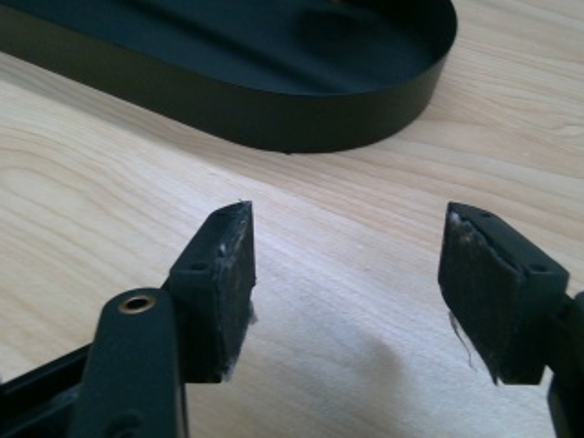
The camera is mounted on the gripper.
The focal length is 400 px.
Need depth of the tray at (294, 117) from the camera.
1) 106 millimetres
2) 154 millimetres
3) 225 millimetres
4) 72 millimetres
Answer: 2) 154 millimetres
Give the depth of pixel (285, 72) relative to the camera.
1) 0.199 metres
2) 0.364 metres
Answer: 1) 0.199 metres
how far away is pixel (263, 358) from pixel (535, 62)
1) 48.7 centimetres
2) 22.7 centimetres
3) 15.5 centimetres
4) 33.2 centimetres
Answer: 2) 22.7 centimetres
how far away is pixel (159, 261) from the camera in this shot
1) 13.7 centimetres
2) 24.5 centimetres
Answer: 1) 13.7 centimetres
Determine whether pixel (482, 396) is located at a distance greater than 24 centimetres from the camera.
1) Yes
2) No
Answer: 2) No
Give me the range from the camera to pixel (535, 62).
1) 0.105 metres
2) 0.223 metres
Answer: 2) 0.223 metres
